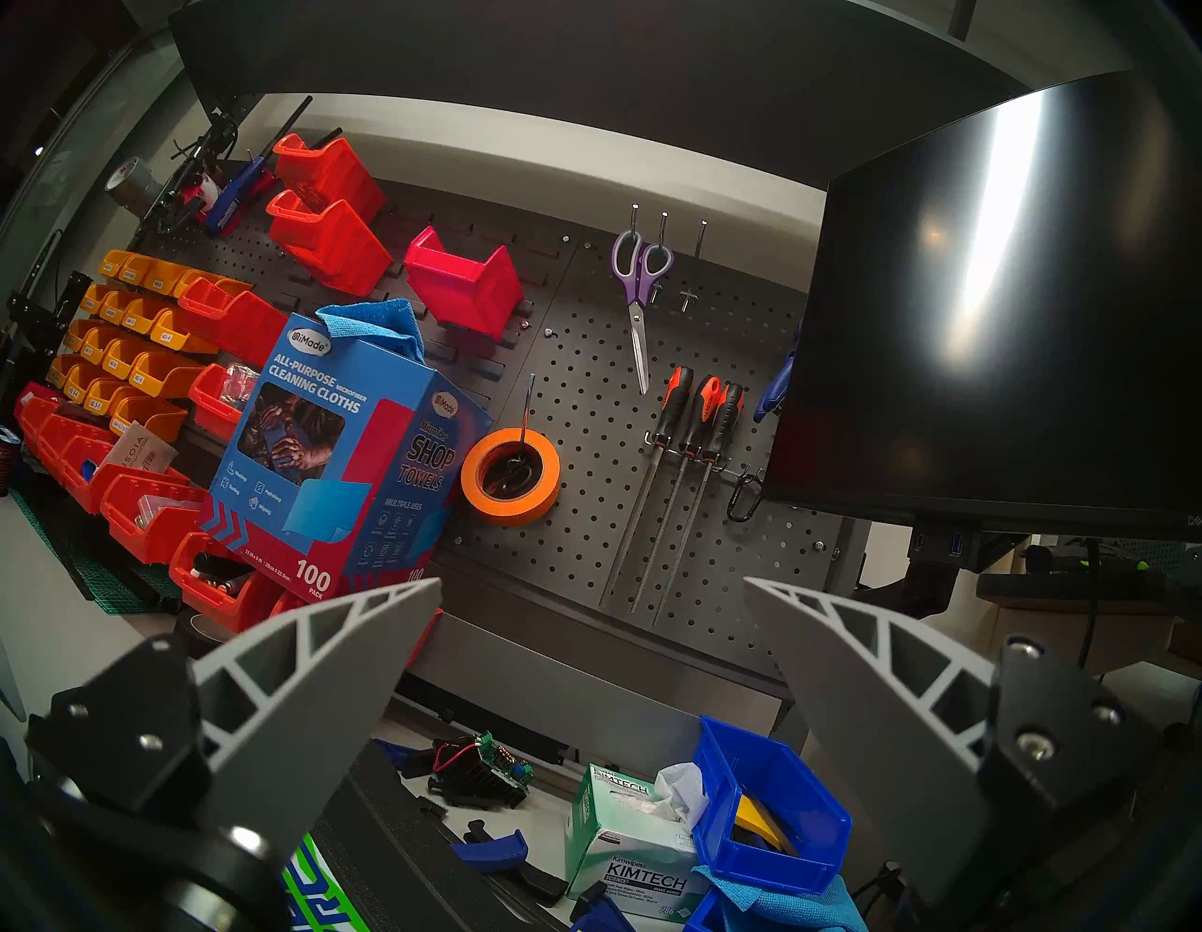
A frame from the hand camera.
From the viewpoint of this photo, the masking tape roll is 0.514 meters away.
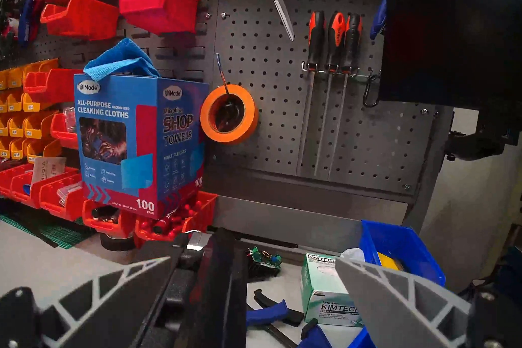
From the viewpoint of this photo, the green wipes box at (x=328, y=302) is 0.410 meters away.
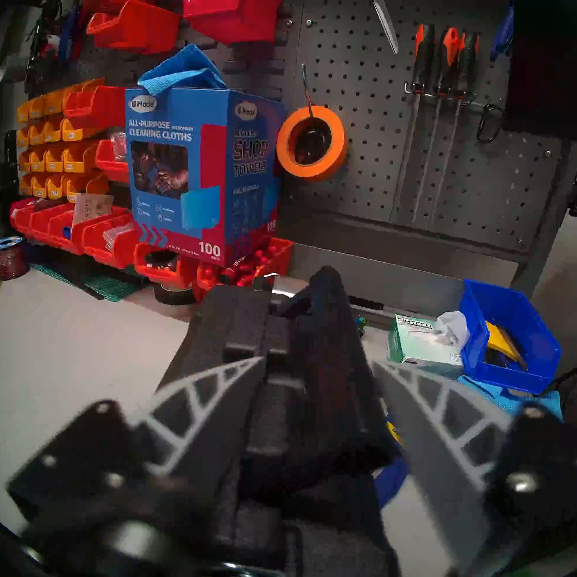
From the viewpoint of this photo, the blue bin is 0.468 meters away.
